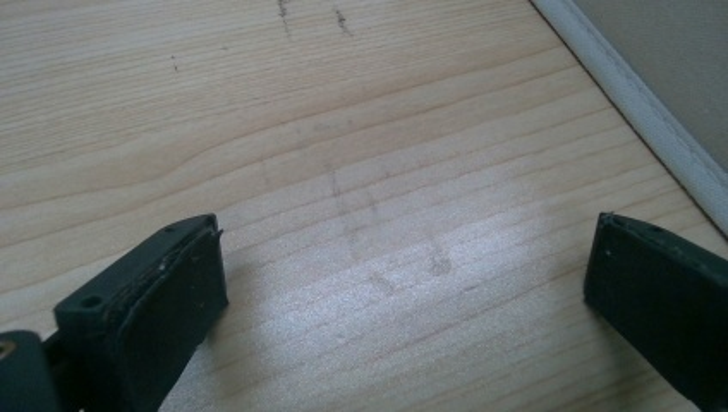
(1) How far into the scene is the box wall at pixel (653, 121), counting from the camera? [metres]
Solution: about 0.121 m
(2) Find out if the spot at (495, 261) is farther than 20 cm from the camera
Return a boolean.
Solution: false
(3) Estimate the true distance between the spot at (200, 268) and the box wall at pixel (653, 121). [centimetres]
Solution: about 14.2 cm
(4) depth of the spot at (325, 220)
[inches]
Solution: about 4.3 in
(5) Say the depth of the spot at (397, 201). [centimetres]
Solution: about 11.1 cm
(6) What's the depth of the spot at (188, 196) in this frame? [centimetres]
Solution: about 11.2 cm
